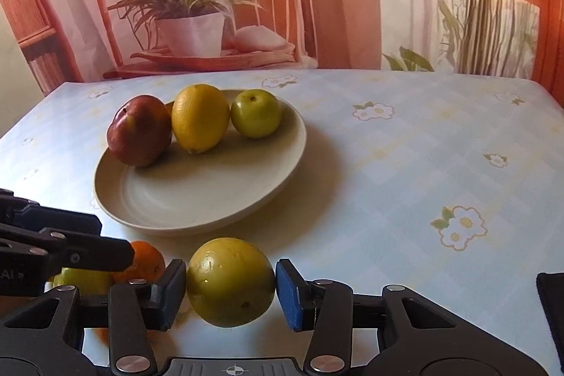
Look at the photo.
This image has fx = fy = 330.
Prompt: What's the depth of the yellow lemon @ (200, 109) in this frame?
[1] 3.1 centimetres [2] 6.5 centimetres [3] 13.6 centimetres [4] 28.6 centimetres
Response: [4]

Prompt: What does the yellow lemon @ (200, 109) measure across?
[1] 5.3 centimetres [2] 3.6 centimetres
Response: [1]

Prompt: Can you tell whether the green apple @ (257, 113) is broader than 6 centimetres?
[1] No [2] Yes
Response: [1]

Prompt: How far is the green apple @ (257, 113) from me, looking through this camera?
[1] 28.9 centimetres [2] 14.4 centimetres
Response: [1]

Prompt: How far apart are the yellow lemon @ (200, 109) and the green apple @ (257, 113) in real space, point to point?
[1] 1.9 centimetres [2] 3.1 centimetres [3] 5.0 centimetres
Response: [3]

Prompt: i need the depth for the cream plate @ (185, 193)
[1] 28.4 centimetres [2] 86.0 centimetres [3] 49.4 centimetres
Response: [1]

